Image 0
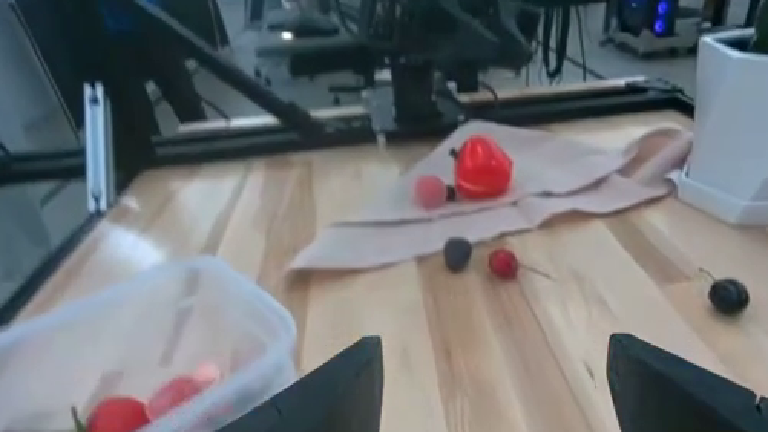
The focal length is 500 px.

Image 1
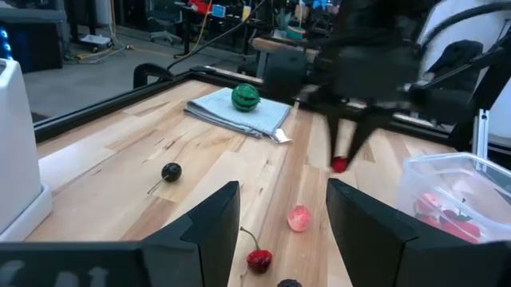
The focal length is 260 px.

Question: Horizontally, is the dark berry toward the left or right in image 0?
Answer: Right.

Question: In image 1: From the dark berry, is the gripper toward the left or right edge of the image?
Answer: Right.

